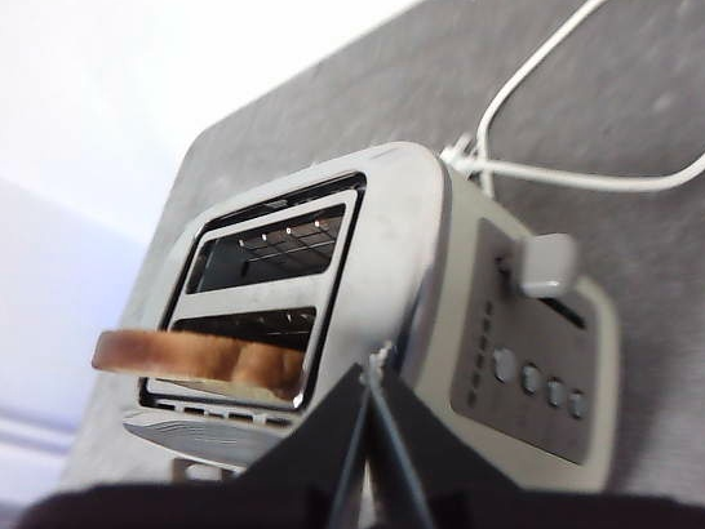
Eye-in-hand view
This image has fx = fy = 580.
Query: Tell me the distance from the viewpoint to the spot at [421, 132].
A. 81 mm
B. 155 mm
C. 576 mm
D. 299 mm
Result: C. 576 mm
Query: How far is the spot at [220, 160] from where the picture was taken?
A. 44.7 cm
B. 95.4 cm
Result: B. 95.4 cm
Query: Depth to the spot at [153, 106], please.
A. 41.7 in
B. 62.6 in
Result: A. 41.7 in
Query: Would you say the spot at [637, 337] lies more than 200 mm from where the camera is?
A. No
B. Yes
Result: B. Yes
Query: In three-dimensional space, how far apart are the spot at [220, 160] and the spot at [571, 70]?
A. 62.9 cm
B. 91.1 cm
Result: A. 62.9 cm
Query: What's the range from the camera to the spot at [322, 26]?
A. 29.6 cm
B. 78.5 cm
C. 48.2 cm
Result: B. 78.5 cm
